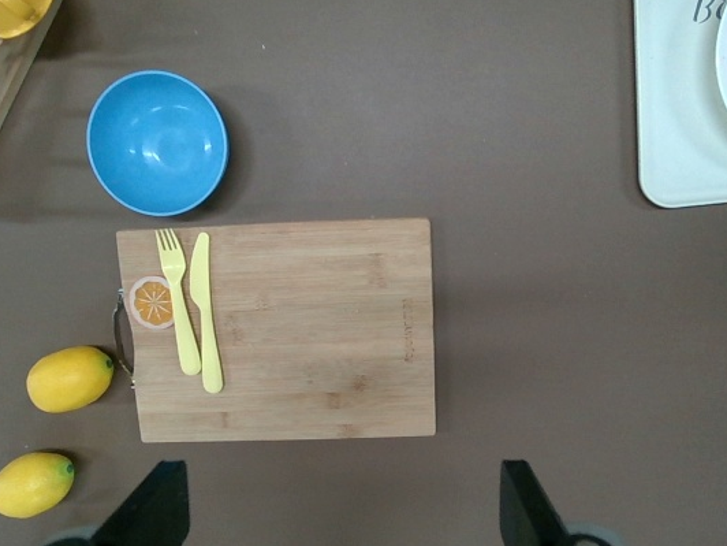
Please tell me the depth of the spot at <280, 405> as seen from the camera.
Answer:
0.579 m
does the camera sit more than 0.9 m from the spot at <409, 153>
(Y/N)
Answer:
N
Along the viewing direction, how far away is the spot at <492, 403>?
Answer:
0.579 m
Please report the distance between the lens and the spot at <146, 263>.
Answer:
0.560 m
